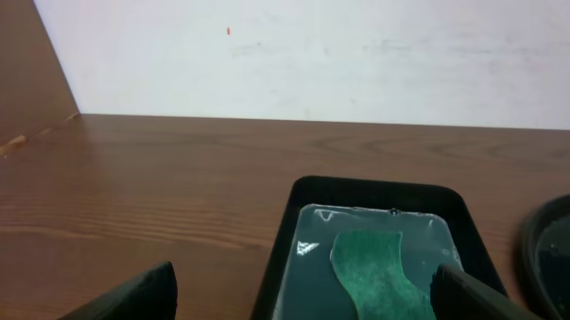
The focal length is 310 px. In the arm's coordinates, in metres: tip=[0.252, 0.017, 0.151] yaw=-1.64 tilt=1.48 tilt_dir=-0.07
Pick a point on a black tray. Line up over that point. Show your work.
Black tray: at (423, 198)
Spot straight below the gripper: below the image
Gap right in the image ≈ 0.139 m
Gap up in the image ≈ 0.222 m
Image right, in the arm's axes = (cos(yaw), sin(yaw)) = (cos(-1.64), sin(-1.64)) = (-0.069, -0.998)
Image up, in the arm's axes = (-sin(yaw), cos(yaw)) = (0.998, -0.069)
Move = gap right · image right + gap up · image up = 0.139 · (-0.069, -0.998) + 0.222 · (0.998, -0.069) = (0.212, -0.154) m
Goal = tip + move = (0.252, 0.017) + (0.212, -0.154) = (0.464, -0.137) m
Distance to move = √(0.212² + (-0.154)²) = 0.262 m
Lined up already (within 0.02 m)? 0.262 ≥ 0.02, so no
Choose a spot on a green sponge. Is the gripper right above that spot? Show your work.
Green sponge: at (395, 315)
Spot straight below the gripper: below the image
Gap right in the image ≈ 0.068 m
Gap up in the image ≈ 0.071 m
Image right, in the arm's axes = (cos(yaw), sin(yaw)) = (cos(-1.64), sin(-1.64)) = (-0.069, -0.998)
Image up, in the arm's axes = (-sin(yaw), cos(yaw)) = (0.998, -0.069)
Move = gap right · image right + gap up · image up = 0.068 · (-0.069, -0.998) + 0.071 · (0.998, -0.069) = (0.066, -0.073) m
Goal = tip + move = (0.252, 0.017) + (0.066, -0.073) = (0.318, -0.056) m
Distance to move = √(0.066² + (-0.073)²) = 0.098 m
Lined up (within 0.02 m)? 0.098 ≥ 0.02, so no
